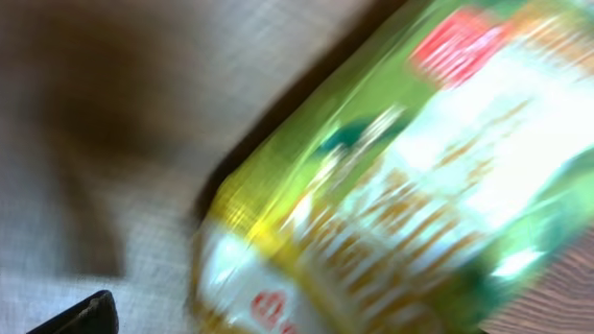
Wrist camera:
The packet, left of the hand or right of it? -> right
